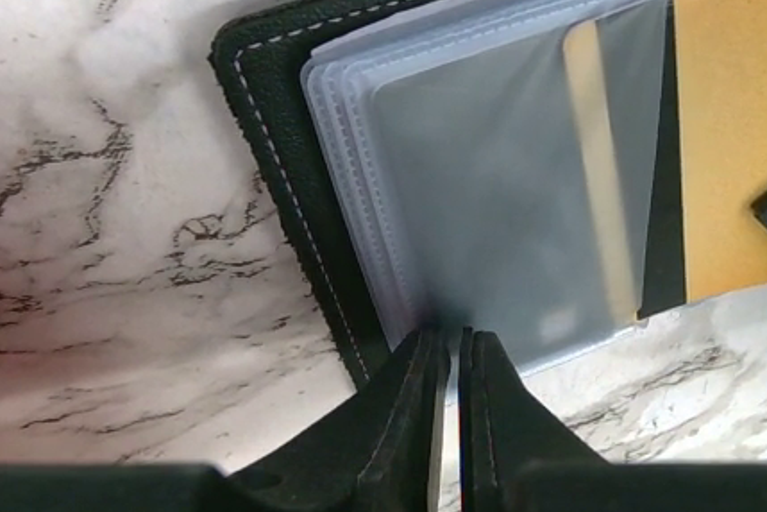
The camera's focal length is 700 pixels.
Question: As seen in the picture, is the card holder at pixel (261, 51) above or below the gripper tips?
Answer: above

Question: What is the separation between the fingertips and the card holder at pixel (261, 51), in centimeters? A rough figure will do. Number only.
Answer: 7

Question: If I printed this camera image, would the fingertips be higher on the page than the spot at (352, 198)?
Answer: no

